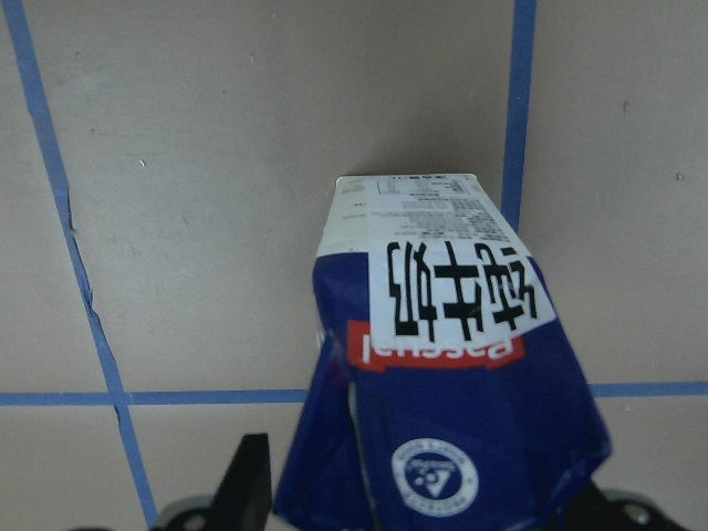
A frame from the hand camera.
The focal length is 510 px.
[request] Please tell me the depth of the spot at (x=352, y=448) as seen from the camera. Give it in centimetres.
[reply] 12.2
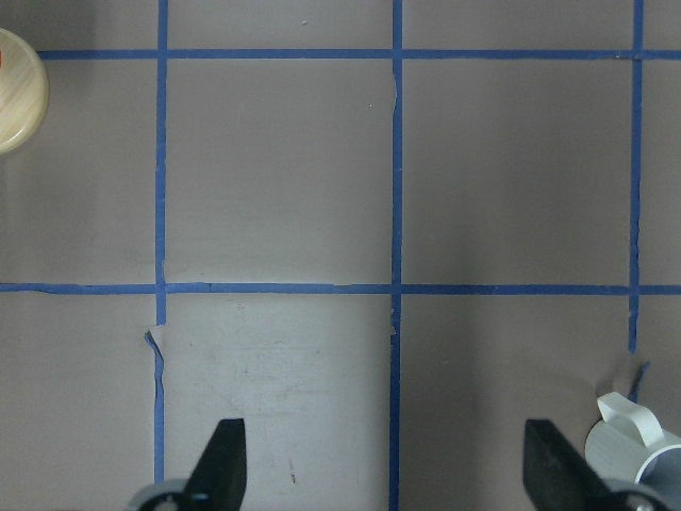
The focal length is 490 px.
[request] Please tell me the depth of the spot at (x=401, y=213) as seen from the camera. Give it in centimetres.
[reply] 50.0
